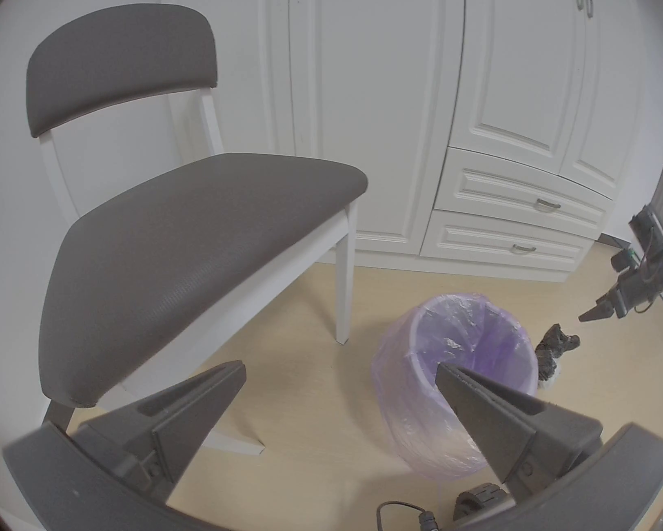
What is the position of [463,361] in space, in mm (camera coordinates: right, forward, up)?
(256, 348, -190)

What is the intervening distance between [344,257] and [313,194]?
165mm

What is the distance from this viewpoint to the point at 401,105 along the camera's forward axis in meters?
0.408

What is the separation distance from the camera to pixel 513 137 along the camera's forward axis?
385mm

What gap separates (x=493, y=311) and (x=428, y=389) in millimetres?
209

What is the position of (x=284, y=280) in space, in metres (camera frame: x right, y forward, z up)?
(-0.051, 0.224, -0.016)

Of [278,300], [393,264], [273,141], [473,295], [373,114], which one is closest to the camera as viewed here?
[473,295]

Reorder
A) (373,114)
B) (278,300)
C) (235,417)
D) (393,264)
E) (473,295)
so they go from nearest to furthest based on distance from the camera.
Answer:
(473,295)
(235,417)
(373,114)
(278,300)
(393,264)

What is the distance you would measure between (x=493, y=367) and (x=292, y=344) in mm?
471

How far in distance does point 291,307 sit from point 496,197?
709 millimetres

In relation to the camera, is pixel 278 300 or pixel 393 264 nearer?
pixel 278 300

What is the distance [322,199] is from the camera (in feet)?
0.660

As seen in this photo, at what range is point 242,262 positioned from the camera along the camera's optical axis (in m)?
0.140

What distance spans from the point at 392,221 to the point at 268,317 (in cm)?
47.7

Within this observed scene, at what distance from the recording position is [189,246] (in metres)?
0.137

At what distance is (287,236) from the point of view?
0.167 meters

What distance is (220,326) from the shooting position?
0.531 feet

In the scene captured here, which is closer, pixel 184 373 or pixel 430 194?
pixel 184 373

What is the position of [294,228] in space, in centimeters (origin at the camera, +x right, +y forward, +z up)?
(-3.1, 17.2, 3.1)

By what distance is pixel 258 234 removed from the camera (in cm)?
15.3

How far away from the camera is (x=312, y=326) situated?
0.587m

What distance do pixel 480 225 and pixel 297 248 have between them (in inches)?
24.73

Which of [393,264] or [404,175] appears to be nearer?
[404,175]
